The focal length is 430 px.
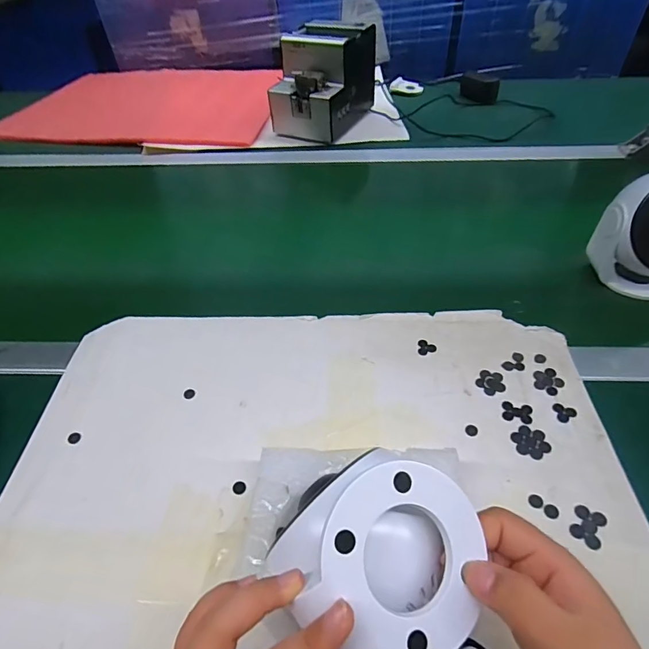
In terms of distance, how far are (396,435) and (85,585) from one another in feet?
0.837

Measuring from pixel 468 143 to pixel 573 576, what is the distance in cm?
71.8

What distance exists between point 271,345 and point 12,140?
795 millimetres

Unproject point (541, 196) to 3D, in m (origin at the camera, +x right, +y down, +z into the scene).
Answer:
(0.688, -0.404, 1.367)

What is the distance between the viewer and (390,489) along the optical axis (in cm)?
21.0

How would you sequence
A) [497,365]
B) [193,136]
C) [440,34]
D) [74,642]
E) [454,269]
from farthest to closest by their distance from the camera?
[454,269] → [440,34] → [193,136] → [497,365] → [74,642]

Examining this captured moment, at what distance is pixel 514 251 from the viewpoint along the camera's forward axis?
4.828 feet

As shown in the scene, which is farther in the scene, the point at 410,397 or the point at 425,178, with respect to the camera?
the point at 425,178

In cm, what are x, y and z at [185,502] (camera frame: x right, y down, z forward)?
(-10.9, 13.9, 33.8)

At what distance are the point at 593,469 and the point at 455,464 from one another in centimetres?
12.3

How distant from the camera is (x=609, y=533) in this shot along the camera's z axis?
311mm

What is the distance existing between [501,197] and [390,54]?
2.022 feet

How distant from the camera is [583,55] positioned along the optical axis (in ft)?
3.366

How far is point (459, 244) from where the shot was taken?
1518mm

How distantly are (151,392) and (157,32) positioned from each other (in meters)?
0.989

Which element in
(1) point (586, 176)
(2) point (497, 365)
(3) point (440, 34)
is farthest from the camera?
(1) point (586, 176)

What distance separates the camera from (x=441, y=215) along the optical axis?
1469 mm

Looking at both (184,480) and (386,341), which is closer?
(184,480)

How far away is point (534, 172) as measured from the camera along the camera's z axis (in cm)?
134.6

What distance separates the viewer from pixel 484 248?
1504 millimetres

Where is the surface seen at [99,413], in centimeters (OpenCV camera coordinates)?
(-20.5, 8.1, 39.3)

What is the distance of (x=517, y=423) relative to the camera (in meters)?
0.374

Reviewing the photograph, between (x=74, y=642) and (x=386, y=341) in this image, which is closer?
(x=74, y=642)
